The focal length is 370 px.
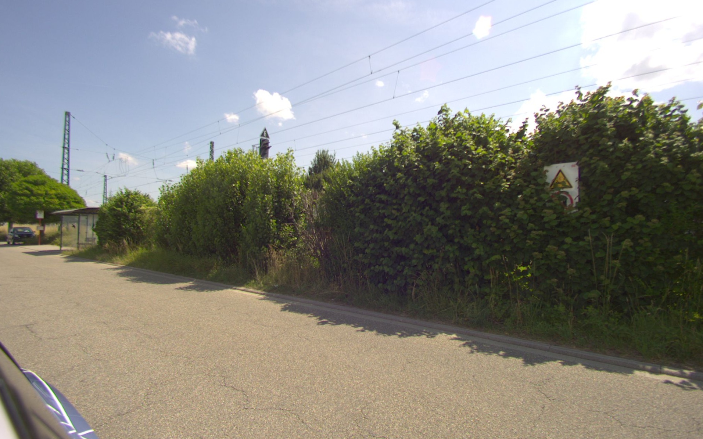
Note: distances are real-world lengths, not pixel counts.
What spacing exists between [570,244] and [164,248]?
42.7 feet

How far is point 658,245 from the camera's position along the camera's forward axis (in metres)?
4.75

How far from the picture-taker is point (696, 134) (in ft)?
16.0

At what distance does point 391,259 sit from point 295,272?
7.45ft

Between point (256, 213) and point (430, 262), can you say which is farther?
point (256, 213)

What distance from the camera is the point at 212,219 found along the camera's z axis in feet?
35.5

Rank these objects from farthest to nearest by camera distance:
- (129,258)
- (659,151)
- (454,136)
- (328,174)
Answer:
1. (129,258)
2. (328,174)
3. (454,136)
4. (659,151)

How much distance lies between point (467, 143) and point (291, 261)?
527cm

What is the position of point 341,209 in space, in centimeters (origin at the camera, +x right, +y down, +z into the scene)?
(-22, -21, 815)

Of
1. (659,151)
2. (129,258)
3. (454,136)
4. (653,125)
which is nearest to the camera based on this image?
(659,151)

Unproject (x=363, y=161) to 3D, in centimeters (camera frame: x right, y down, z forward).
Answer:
(27, -131, 846)

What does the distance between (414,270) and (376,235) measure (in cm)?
96

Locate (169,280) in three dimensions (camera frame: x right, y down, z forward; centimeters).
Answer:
(-509, 167, 1020)

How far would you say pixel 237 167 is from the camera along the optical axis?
10.8 meters

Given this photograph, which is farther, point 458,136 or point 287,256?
point 287,256

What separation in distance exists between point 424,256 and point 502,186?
5.65ft

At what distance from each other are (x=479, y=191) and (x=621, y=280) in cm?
223

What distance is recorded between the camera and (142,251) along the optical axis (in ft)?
46.2

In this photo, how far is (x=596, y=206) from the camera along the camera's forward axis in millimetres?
5452

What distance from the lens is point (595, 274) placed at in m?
5.27

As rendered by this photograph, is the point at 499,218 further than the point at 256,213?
No

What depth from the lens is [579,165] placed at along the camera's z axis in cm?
547

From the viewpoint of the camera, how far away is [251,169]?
11428 millimetres
